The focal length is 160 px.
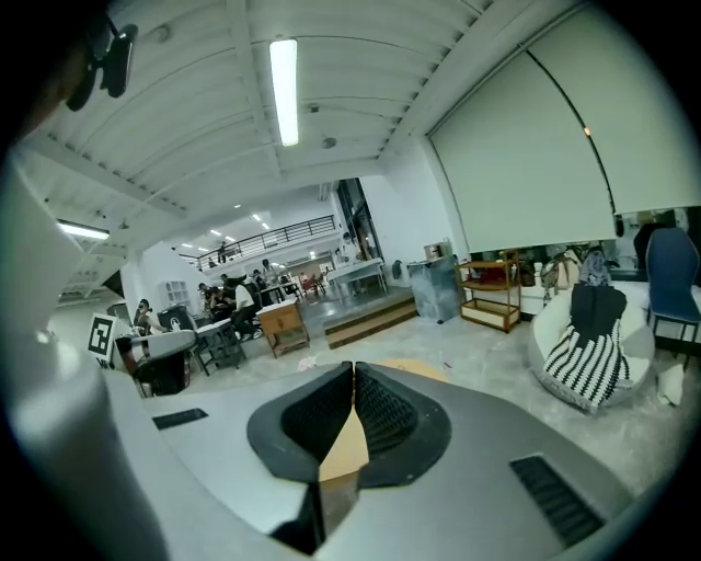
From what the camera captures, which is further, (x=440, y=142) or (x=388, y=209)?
(x=388, y=209)

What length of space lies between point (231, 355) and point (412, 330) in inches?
115.37

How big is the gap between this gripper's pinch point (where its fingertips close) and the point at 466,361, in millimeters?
1590

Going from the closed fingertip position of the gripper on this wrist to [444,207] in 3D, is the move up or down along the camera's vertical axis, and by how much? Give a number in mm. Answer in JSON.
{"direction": "up", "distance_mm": 1041}

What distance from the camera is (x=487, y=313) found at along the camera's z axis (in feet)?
4.748

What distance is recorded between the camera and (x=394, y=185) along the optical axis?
2821mm

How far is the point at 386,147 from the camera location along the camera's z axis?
2455 mm

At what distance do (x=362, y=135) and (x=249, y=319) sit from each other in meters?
3.672

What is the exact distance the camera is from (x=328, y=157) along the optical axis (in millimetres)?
2417

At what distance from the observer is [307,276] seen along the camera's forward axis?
16.186 ft

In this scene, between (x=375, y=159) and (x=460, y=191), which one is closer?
(x=460, y=191)

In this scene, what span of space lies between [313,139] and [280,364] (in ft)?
10.675

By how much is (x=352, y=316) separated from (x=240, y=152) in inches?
112.36

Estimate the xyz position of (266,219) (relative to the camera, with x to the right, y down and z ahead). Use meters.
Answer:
(-2.699, -1.912, 4.643)

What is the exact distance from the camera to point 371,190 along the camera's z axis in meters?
3.726

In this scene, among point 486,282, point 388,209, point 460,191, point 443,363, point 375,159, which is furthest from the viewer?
point 388,209

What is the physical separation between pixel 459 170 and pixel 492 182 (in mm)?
503

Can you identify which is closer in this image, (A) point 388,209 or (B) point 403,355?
(B) point 403,355

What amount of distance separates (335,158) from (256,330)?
134.02 inches

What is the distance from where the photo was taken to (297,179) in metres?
2.541

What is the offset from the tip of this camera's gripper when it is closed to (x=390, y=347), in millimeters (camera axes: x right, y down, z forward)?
(443, 731, 1718)

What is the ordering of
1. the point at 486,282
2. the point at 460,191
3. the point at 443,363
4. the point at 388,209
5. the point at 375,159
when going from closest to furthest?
the point at 443,363
the point at 486,282
the point at 460,191
the point at 375,159
the point at 388,209

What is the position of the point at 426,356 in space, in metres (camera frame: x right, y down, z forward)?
(0.717, 0.741, 1.452)

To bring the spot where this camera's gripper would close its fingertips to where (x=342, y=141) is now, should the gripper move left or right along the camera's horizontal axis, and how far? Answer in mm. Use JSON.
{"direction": "left", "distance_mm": 162}

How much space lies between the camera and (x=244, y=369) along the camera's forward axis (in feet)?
7.009

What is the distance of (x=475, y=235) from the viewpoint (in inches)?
72.09

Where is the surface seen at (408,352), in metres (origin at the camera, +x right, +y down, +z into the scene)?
(0.583, 0.760, 1.628)
